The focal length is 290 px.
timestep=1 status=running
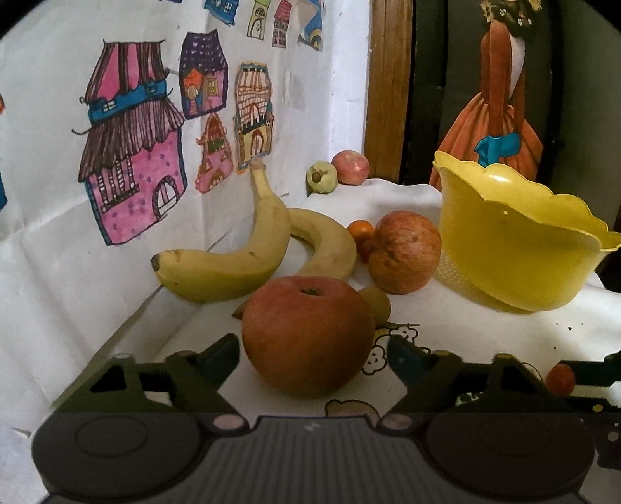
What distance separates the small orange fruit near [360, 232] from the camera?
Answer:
27 cm
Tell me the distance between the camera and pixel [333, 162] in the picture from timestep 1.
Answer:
48 cm
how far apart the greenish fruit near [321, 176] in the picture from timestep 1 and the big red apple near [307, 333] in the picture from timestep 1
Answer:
33 cm
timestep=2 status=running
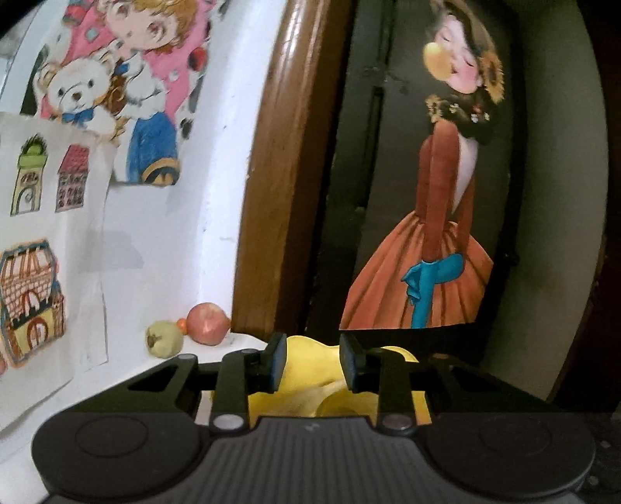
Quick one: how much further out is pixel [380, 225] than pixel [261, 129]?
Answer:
29 cm
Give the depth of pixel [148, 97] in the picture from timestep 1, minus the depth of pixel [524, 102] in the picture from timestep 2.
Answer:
-86 cm
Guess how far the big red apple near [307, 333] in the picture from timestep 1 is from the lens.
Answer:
12 cm
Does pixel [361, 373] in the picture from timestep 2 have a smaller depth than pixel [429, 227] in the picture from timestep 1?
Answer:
yes
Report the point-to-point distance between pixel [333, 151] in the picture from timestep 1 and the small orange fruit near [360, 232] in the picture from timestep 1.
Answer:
33 cm
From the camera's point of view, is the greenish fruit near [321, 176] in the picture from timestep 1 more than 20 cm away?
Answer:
yes
